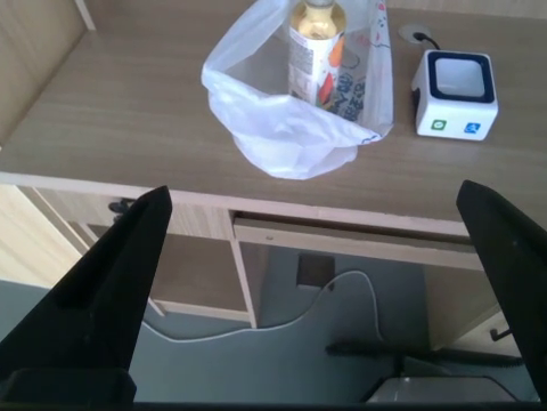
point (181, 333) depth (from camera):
107.5 centimetres
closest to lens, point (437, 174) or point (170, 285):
point (437, 174)
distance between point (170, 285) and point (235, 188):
64.0 centimetres
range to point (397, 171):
49.7 centimetres
